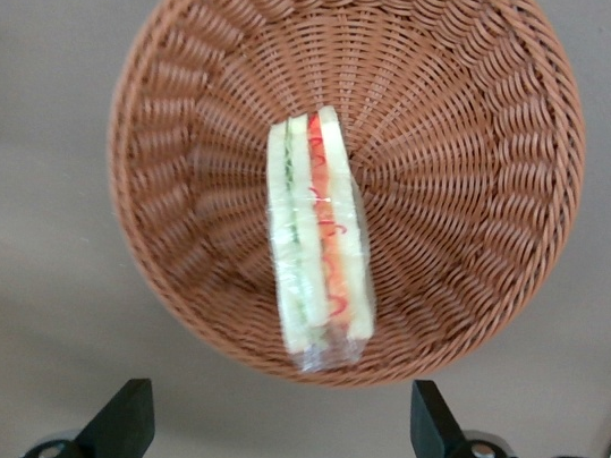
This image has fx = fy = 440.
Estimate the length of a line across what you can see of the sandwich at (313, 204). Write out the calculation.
Physical size: about 15.6 cm
Edge pixels: (301, 116), (336, 368)
Apparent size = sqrt((336 - 301)^2 + (368 - 116)^2) = 254 px
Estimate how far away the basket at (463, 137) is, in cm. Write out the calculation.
Physical size: about 28.9 cm
Edge pixels: (111, 176), (582, 176)
Apparent size = 582 - 111 = 471 px
Depth = focal length * physical size / apparent size = 440 * 28.9 / 471 = 27.0 cm
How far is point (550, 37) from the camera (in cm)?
23.4
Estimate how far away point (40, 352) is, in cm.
39.4
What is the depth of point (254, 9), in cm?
27.0
